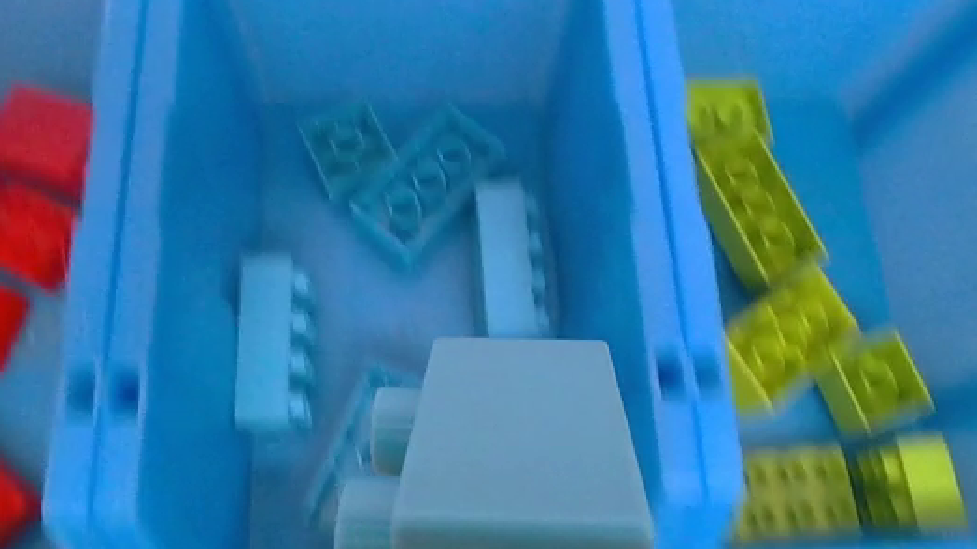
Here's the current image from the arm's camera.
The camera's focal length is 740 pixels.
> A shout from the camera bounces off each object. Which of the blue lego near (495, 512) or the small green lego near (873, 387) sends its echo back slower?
The small green lego
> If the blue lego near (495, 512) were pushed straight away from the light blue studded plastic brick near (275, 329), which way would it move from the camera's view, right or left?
Right
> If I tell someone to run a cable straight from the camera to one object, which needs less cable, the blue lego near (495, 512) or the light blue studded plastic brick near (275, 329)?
The blue lego
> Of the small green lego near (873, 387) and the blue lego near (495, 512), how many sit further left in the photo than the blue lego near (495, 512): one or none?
None
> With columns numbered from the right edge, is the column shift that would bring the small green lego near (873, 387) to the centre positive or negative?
Positive
